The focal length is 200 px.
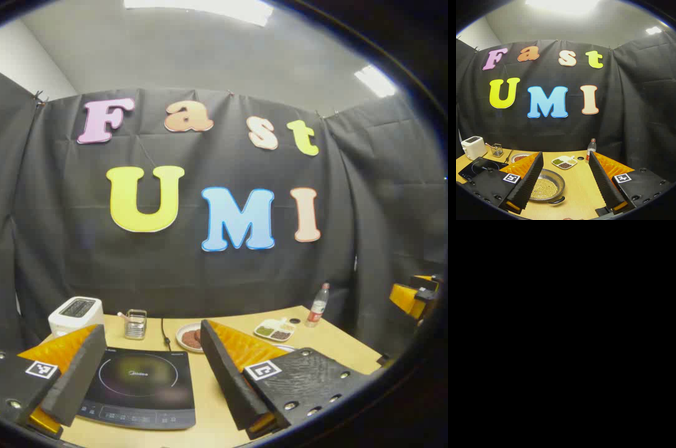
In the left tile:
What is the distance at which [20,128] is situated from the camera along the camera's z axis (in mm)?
516

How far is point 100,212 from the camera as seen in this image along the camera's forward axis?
77.0 cm

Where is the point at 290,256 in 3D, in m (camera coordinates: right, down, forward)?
(0.395, 0.196, 1.083)

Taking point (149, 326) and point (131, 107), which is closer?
point (149, 326)

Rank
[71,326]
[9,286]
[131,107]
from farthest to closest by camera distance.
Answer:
[131,107] → [9,286] → [71,326]

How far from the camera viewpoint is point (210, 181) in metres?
0.956

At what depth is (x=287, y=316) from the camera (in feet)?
3.108

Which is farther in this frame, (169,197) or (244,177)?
(244,177)

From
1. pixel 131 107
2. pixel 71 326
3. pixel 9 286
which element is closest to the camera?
pixel 71 326

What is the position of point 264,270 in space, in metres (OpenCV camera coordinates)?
(0.227, 0.271, 1.028)

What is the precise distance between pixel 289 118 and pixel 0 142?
176.1 cm

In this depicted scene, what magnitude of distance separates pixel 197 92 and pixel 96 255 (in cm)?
122.8

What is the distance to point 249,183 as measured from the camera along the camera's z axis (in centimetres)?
102.5

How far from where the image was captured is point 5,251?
0.465 metres

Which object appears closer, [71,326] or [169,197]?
[71,326]

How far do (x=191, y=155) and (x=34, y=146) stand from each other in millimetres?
885

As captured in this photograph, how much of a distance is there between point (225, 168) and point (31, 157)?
105.6cm

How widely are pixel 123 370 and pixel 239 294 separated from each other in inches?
28.03

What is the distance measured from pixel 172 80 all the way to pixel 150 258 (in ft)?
6.379

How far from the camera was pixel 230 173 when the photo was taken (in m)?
0.996

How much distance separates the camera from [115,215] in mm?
792

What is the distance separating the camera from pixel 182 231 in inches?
35.30

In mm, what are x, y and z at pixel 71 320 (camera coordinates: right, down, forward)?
(-430, 344, 399)
